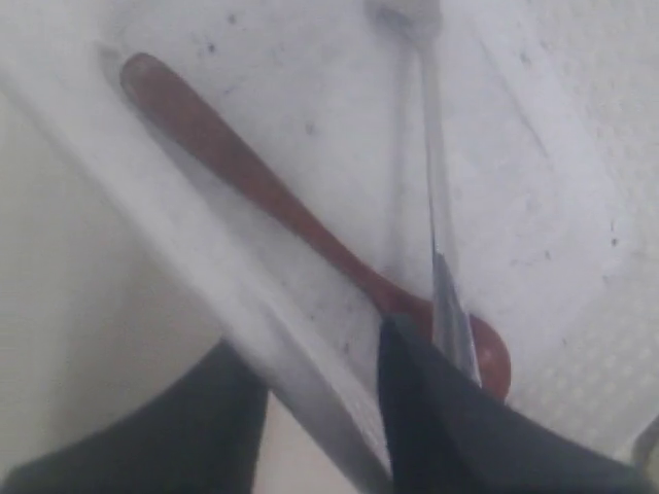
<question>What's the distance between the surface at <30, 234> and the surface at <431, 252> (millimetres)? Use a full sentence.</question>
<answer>In the real scene, the surface at <30, 234> and the surface at <431, 252> are separated by 152 millimetres, point to point.</answer>
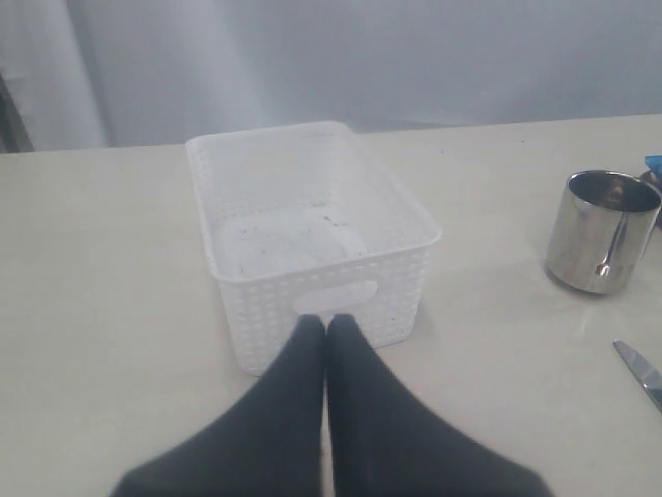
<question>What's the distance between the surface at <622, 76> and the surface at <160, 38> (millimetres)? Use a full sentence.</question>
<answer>In the real scene, the surface at <622, 76> and the surface at <160, 38> are separated by 778 millimetres, point to point.</answer>
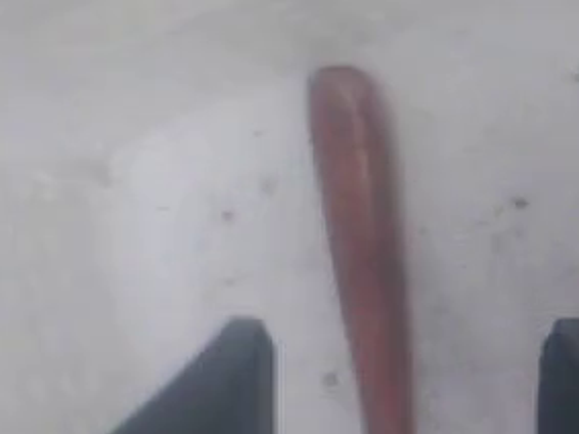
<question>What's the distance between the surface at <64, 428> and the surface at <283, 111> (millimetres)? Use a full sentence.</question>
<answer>In the real scene, the surface at <64, 428> and the surface at <283, 111> are separated by 93 millimetres, point to point.</answer>
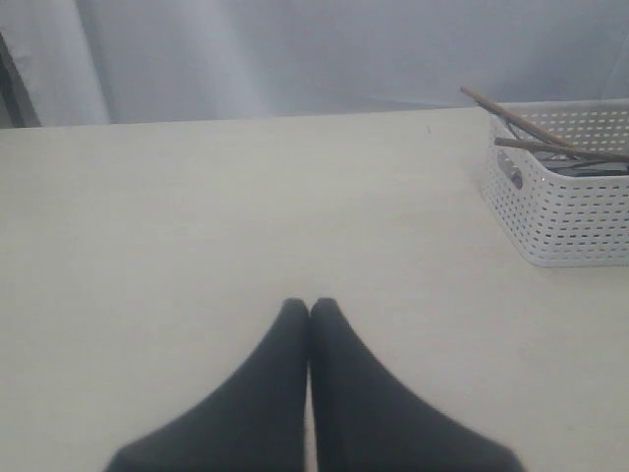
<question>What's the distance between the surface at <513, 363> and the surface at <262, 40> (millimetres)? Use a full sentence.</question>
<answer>In the real scene, the surface at <513, 363> and the surface at <262, 40> are separated by 504 millimetres, point to point.</answer>
